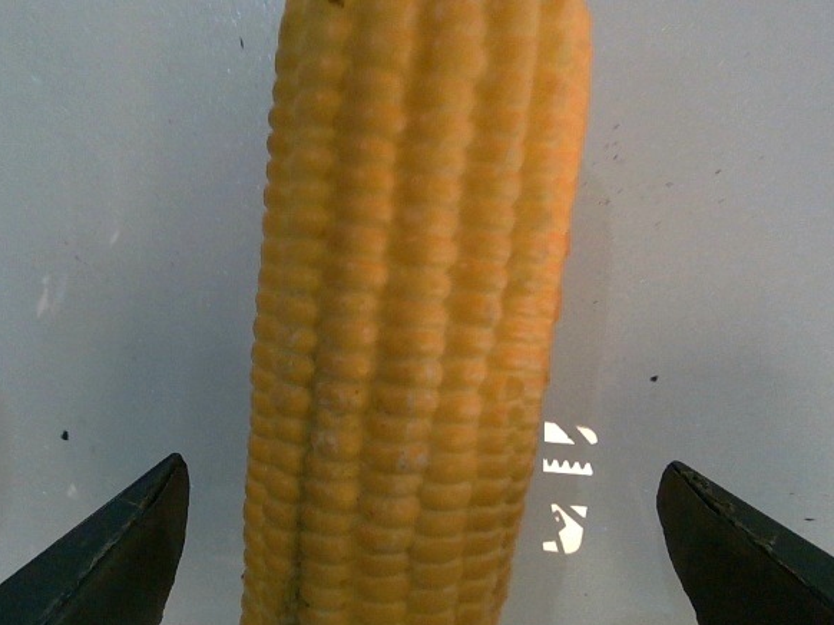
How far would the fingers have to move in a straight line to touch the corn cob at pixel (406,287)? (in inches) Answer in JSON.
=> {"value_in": 1.6}
